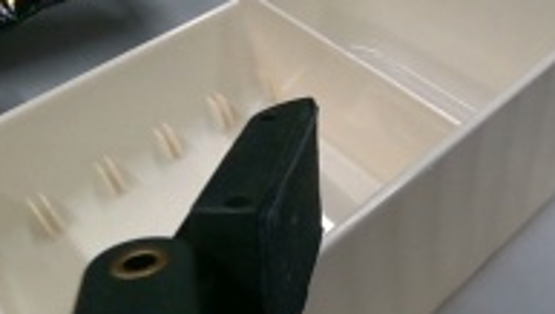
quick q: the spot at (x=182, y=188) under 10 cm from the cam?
no
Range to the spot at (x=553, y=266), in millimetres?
It's 209 mm away.
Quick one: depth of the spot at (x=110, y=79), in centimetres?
Approximately 24.2 cm.
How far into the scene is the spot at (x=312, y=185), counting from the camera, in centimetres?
It's roughly 9.6 cm from the lens.
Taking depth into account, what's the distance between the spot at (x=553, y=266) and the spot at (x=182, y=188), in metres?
It's about 0.144 m.
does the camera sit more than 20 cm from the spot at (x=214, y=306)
no
